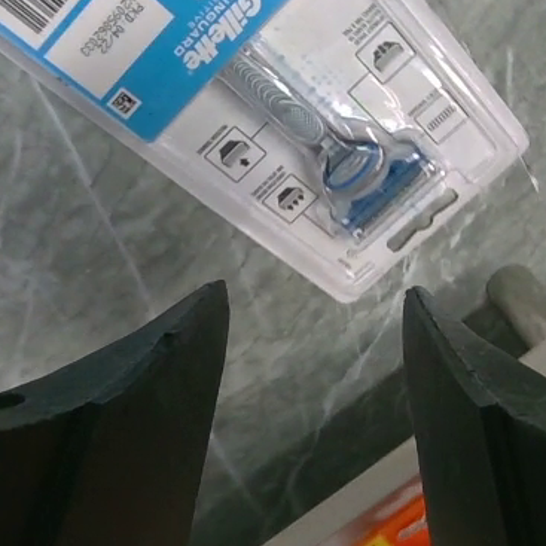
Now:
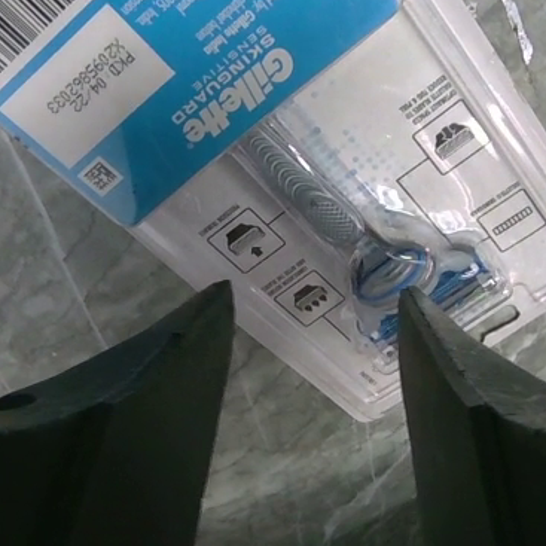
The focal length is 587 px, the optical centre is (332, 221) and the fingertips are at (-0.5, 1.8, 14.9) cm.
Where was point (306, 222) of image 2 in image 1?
[283, 127]
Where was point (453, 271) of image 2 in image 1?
[399, 159]
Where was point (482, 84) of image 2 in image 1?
[404, 8]
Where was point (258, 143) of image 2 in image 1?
[240, 67]
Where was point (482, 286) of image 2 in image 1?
[424, 170]
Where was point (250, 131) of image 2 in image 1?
[233, 58]
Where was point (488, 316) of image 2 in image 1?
[433, 198]
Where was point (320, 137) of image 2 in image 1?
[285, 62]
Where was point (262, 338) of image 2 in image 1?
[256, 236]
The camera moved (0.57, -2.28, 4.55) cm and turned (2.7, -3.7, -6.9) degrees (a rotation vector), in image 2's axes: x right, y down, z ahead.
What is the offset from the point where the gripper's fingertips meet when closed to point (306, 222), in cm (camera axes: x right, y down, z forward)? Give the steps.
Match in image 1: (283, 127)
Lens distortion: small
With the camera's turn undone = (283, 127) rotated by (-2.7, 3.7, 6.9) degrees = (331, 152)
Disparity in y = 152 - 222 = -70 px
Pixels from centre = 152 - 221 = -69 px
Depth = (focal length · move down - pixels from centre · move ahead) / disparity = (587 · (-2.28) - (-69) · 4.55) / (-70) = (-1338.36 - (-313.95)) / (-70) = -1024.41 / (-70) = 14.6 cm
Right of the camera = (x - centre x) · depth / focal length = (306 - 332) · 14.6 / 587 = -0.6 cm
Down from the camera = (y - centre y) · depth / focal length = (222 - 221) · 14.6 / 587 = 0.0 cm
From the fingertips = (right, down, depth) - fingertips = (-0.6, 0.0, 14.6) - (-0.5, 1.8, 14.9) = (-0.1, -1.8, -0.3) cm
Between the fingers? maybe
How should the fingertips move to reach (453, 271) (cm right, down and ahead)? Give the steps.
Match in image 1: (399, 159)
Lens distortion: small
With the camera's turn undone = (399, 159) rotated by (-2.7, 3.7, 6.9) degrees = (443, 197)
Disparity in y = 197 - 271 = -74 px
Pixels from centre = 197 - 221 = -24 px
Depth = (focal length · move down - pixels from centre · move ahead) / disparity = (587 · (-2.28) - (-24) · 4.55) / (-74) = (-1338.36 - (-109.2)) / (-74) = -1229.16 / (-74) = 16.6 cm
Right of the camera = (x - centre x) · depth / focal length = (453 - 332) · 16.6 / 587 = 3.4 cm
Down from the camera = (y - centre y) · depth / focal length = (271 - 221) · 16.6 / 587 = 1.4 cm
From the fingertips = (right, down, depth) - fingertips = (3.4, 1.4, 16.6) - (-0.5, 1.8, 14.9) = (3.9, -0.4, 1.7) cm
Between the fingers? maybe
